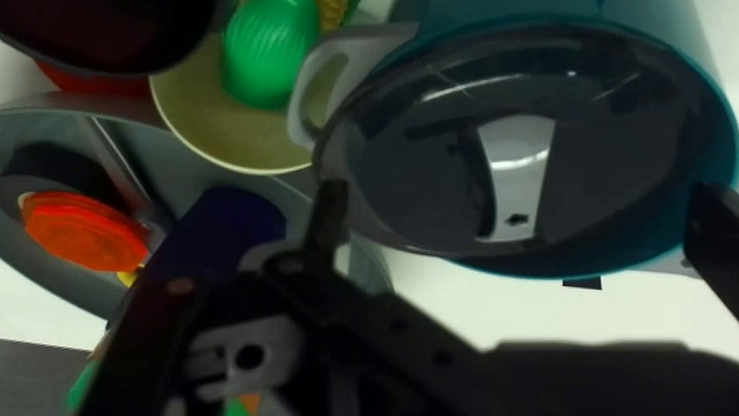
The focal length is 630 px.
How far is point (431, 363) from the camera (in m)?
0.09
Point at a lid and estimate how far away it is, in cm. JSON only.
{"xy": [529, 131], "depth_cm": 16.1}
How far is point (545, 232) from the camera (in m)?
0.20
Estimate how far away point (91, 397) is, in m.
0.09
